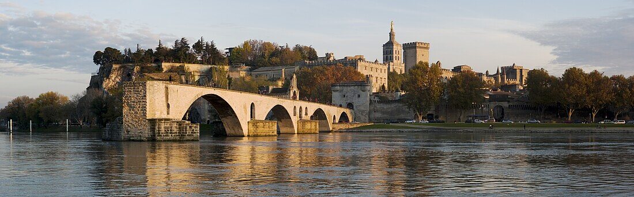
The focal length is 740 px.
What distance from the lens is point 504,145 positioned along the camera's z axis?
52.2 m

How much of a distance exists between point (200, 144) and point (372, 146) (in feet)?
38.4

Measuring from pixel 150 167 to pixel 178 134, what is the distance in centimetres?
2364

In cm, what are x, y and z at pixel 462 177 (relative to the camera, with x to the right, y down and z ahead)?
(511, 278, 2611)

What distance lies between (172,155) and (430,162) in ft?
42.0

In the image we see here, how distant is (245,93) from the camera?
6912 cm

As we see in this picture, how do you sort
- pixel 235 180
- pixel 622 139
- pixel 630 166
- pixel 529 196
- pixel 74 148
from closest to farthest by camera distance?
pixel 529 196
pixel 235 180
pixel 630 166
pixel 74 148
pixel 622 139

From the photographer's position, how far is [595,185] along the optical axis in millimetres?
23344

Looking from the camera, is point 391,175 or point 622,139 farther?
point 622,139

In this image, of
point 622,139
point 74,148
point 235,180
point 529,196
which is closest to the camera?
point 529,196

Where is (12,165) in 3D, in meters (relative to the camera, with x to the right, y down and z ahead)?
(-12.78, 2.82, 31.28)

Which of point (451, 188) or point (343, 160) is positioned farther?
point (343, 160)

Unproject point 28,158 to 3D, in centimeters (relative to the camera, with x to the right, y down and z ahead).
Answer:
(-1394, 291, 3597)

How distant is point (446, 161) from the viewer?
34.5 m

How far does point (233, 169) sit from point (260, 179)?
4.31m

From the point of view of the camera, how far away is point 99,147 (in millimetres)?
46156

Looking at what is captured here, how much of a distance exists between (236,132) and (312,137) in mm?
8267

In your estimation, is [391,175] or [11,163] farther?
[11,163]

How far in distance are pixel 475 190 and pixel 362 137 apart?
5084 centimetres

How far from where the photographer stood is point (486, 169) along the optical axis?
30.0 meters

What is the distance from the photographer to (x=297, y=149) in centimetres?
4641

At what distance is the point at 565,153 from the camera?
4134 centimetres

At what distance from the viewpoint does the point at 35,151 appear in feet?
143
